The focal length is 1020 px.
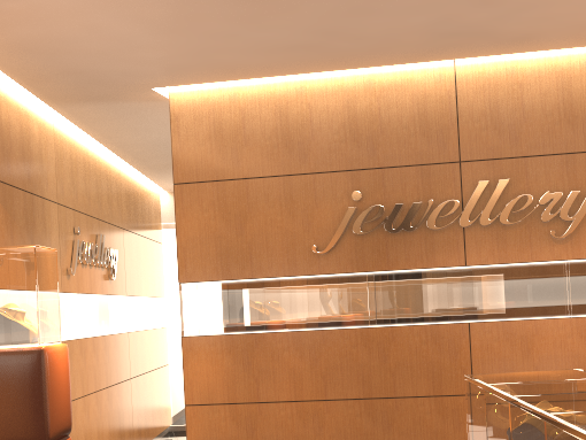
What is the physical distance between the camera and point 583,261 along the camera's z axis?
7.06 meters

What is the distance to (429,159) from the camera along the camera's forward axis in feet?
24.1

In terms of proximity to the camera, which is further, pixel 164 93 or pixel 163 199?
pixel 163 199

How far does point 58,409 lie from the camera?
5085 millimetres

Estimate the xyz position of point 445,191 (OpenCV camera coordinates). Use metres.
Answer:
(1.09, -0.20, 7.30)

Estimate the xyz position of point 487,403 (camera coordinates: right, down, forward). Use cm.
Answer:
(88, 83, 452)

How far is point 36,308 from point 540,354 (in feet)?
12.0

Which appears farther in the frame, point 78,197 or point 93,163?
point 93,163

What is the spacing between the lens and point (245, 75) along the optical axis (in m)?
7.44

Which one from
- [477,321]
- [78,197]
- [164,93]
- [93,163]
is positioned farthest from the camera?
[93,163]

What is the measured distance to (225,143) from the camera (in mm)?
7670

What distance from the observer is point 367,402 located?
7.30 m

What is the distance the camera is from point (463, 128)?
287 inches

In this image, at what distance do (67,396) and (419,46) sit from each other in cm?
329

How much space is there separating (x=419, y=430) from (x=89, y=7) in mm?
3672

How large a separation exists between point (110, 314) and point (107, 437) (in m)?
1.29

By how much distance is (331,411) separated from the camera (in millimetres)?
7355

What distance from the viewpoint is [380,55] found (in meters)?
7.05

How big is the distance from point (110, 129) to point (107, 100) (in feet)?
4.05

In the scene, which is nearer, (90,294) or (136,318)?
(90,294)

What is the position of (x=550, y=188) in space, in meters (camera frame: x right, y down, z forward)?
(1.81, -0.22, 7.14)

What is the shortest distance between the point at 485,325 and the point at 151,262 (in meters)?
6.74

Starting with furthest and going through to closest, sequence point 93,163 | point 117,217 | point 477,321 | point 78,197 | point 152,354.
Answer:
point 152,354 → point 117,217 → point 93,163 → point 78,197 → point 477,321
